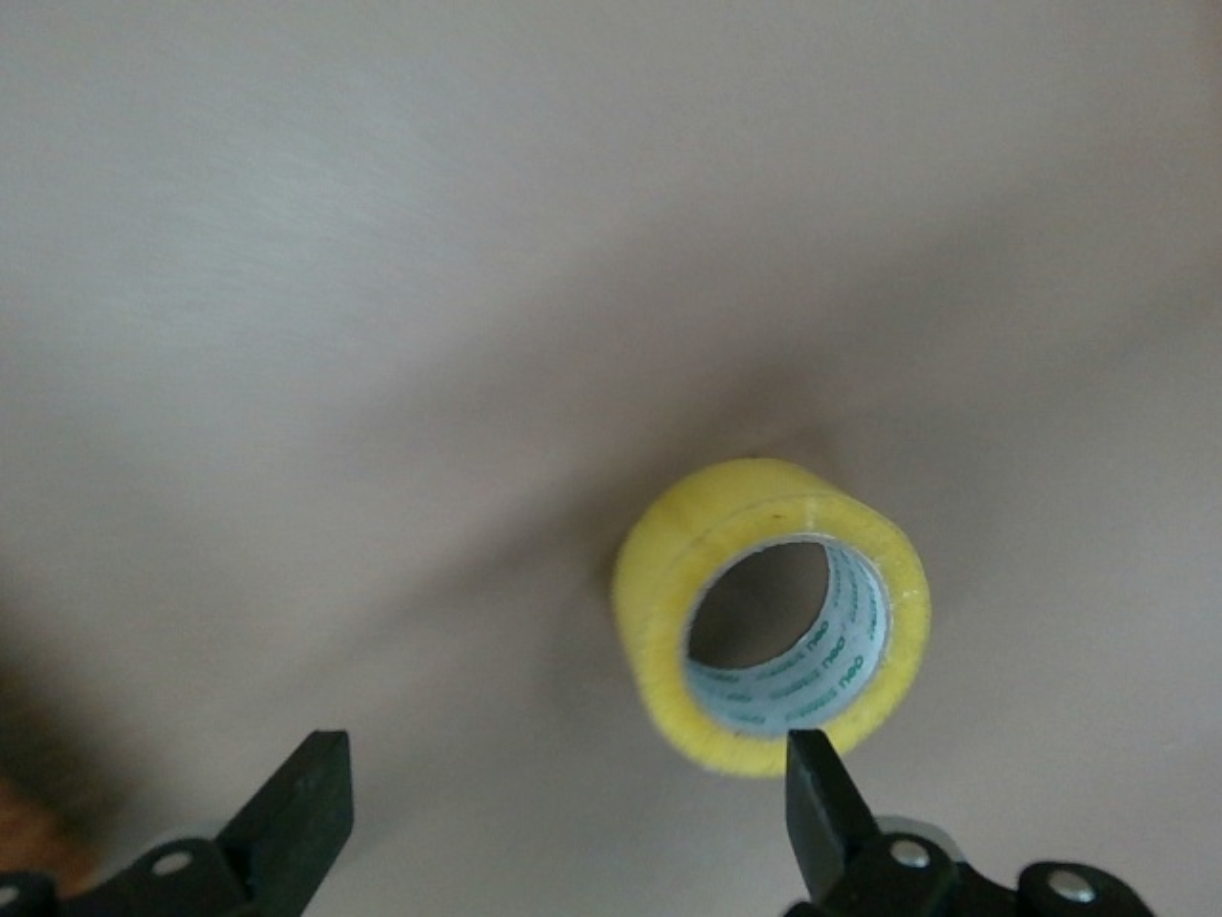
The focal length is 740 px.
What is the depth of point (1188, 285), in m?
0.312
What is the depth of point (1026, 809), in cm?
36.8
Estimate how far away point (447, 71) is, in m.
0.242
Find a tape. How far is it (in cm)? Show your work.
Position in the image: (846, 673)
Edge pixels: (628, 659), (919, 562)
Size in the image = sqrt((919 - 628)**2 + (659 - 562)**2) = 307 px
Actual size ~ 10.9 cm
Depth = focal length * actual size / size in the image = 740 * 10.9 / 307 = 26.3 cm
